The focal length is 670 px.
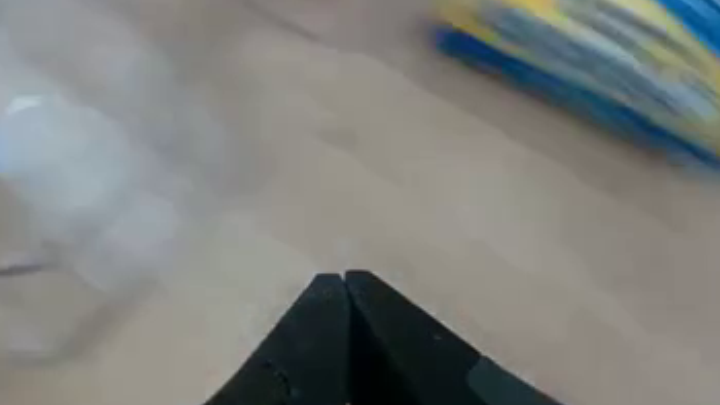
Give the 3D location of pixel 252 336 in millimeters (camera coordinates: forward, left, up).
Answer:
(257, 43, -52)

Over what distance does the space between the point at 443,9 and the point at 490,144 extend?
6.0 centimetres

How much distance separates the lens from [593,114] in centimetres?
27.8

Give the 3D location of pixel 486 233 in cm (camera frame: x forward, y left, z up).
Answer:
(27.2, -4.9, -1.2)

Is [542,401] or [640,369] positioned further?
[640,369]

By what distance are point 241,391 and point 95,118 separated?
0.862 feet

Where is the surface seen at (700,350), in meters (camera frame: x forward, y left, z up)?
(0.253, -0.119, -0.052)

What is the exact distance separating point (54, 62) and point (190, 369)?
0.168m

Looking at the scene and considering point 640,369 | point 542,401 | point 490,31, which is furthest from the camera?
point 490,31

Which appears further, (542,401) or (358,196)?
(358,196)

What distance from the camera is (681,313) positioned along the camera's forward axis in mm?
259

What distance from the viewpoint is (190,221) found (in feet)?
0.907

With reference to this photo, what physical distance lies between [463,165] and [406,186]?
0.083 feet

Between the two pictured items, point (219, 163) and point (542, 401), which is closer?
point (542, 401)

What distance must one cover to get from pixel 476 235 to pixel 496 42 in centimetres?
7.9

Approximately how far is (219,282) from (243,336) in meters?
0.024

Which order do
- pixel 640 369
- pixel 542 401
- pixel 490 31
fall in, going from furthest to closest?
pixel 490 31 > pixel 640 369 > pixel 542 401

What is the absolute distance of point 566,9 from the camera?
0.272 m

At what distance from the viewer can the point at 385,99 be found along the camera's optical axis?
0.297m

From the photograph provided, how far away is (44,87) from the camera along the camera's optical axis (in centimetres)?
30.4

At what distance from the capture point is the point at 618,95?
263mm

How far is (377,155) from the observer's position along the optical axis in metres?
0.286

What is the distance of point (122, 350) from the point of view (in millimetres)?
256
